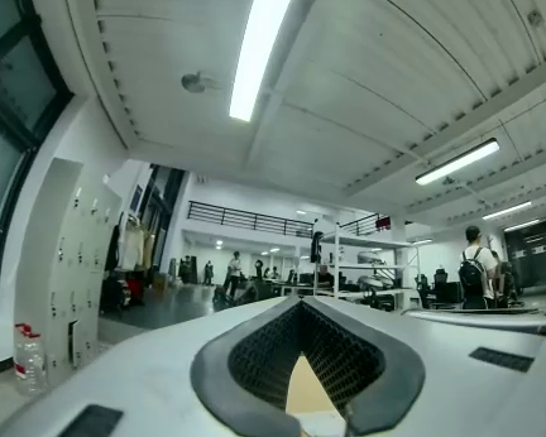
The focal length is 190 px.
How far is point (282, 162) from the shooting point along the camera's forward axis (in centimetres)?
279.7

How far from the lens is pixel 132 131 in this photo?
2.313 meters

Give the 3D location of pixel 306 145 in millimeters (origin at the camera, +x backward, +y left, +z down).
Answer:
(-2333, -421, -940)

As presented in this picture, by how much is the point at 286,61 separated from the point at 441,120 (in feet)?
5.808

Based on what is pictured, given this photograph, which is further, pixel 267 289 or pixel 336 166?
pixel 336 166

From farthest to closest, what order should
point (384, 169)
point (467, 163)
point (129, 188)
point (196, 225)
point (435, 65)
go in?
1. point (196, 225)
2. point (129, 188)
3. point (384, 169)
4. point (467, 163)
5. point (435, 65)

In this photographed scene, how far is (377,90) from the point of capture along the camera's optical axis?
4.487ft

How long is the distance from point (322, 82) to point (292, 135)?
815 mm

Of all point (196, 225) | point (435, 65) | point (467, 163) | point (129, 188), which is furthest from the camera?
point (196, 225)

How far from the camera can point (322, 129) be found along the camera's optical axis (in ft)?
6.576

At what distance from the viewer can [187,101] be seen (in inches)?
71.74

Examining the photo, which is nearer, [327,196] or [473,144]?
[473,144]

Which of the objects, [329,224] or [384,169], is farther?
[329,224]

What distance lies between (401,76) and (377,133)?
0.771m

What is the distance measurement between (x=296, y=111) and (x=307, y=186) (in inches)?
59.18

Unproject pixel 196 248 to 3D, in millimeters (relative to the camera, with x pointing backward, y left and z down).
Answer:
(-5865, 2384, 937)

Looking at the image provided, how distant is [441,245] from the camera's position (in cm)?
452.6

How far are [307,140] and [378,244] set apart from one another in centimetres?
206.9

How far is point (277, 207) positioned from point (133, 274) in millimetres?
4106

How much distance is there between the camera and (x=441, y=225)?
3.883m

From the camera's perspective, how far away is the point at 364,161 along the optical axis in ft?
8.036

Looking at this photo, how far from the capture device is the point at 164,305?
11.711 feet

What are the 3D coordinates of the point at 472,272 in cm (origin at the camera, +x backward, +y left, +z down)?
(-140.6, -211.5, 64.1)
